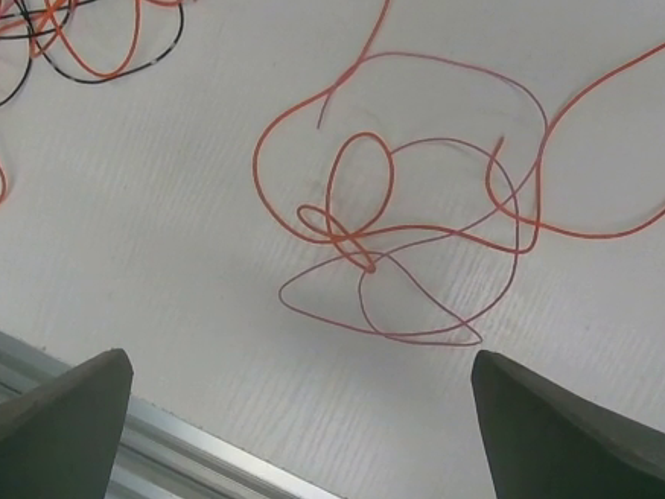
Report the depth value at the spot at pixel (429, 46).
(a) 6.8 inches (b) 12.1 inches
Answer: b
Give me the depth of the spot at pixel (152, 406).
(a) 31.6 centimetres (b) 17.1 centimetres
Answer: a
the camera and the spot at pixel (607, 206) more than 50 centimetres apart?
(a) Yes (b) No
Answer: b
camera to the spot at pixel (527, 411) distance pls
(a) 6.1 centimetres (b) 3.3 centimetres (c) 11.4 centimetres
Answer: c
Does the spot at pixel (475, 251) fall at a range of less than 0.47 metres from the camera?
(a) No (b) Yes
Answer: b
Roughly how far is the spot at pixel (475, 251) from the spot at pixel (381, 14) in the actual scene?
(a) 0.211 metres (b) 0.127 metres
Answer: b
